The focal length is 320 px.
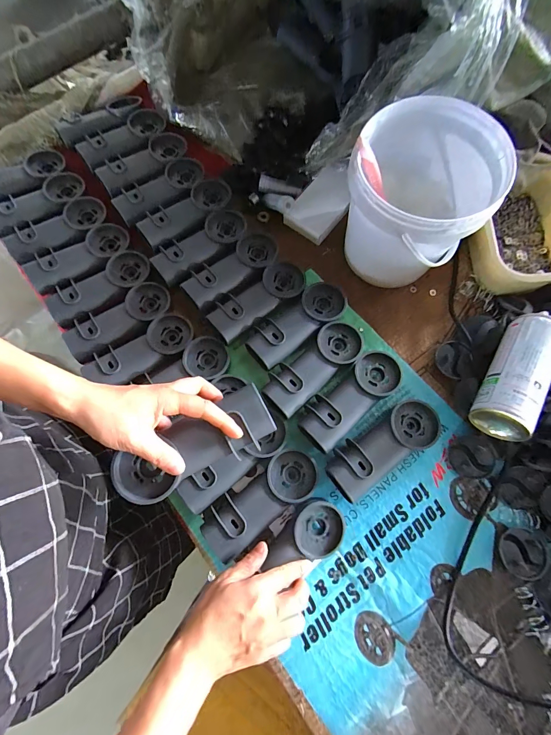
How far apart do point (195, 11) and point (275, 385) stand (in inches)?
25.09

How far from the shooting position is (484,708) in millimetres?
381

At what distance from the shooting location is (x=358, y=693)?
0.380 m

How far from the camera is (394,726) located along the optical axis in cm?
37.3

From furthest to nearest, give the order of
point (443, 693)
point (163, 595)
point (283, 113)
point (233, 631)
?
point (283, 113)
point (163, 595)
point (443, 693)
point (233, 631)

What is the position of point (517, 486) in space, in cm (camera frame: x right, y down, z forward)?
(31.5, 15.5, 42.1)

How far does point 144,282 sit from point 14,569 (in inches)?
16.08

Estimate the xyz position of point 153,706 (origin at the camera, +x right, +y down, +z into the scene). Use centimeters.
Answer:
(-10.2, 28.4, 27.2)

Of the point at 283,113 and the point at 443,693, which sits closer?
the point at 443,693

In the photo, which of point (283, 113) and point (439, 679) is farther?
point (283, 113)

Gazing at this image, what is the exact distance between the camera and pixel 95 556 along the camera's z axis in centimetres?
37.1

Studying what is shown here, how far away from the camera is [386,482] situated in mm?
438

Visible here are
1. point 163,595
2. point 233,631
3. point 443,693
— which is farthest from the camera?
point 163,595

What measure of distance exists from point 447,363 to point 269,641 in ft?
1.320

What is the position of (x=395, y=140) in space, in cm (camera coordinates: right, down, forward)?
(15.8, -29.8, 42.5)

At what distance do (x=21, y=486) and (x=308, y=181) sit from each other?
559mm

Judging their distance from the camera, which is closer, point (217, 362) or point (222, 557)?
point (222, 557)

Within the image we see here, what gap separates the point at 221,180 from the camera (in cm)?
54.1

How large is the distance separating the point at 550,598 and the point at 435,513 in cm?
15.2

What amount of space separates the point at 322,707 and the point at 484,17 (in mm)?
772

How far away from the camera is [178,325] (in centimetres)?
48.9

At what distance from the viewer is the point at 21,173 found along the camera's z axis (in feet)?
1.795

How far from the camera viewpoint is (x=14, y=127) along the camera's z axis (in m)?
0.581
